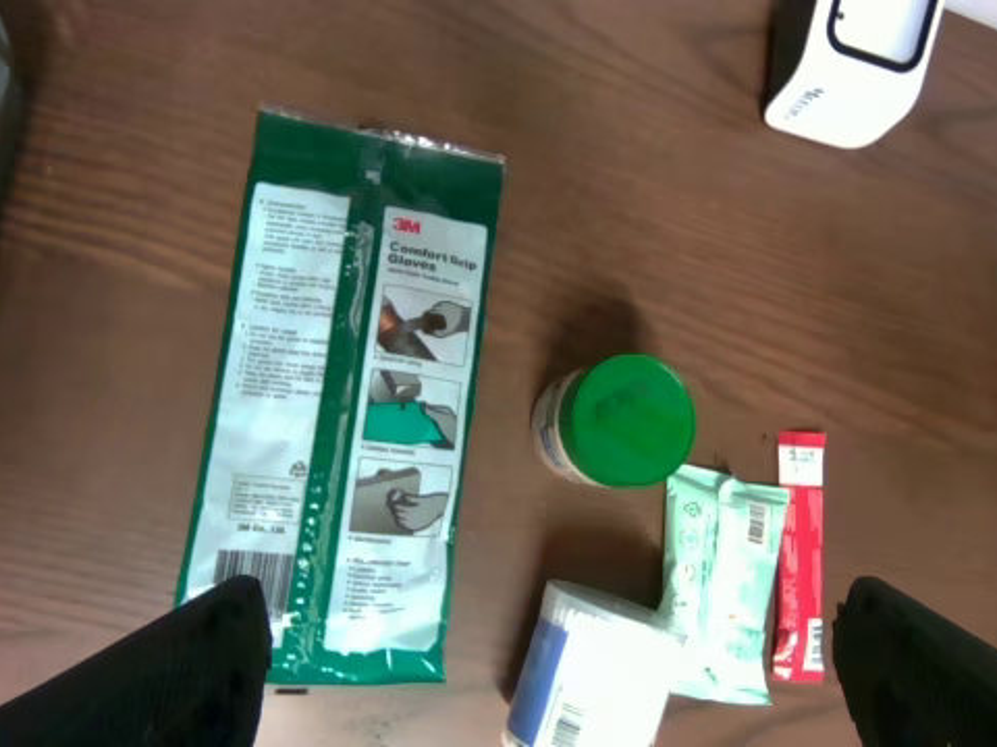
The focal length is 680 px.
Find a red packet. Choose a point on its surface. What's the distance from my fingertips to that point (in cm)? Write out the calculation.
Where the fingertips would meet: pixel (544, 612), depth ≈ 9.5 cm
Red packet: pixel (798, 660), depth ≈ 42.0 cm
Forward = object depth - fingertip depth = 42.0 - 9.5 = 32.5 cm
Right of the fingertips ≈ 15.6 cm
Down from the fingertips ≈ 14.6 cm
Distance = sqrt(forward^2 + right^2 + down^2) = sqrt(32.5^2 + 15.6^2 + 14.6^2) = 38.9 cm
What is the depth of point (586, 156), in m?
0.433
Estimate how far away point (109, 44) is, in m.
0.365
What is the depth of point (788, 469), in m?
0.442
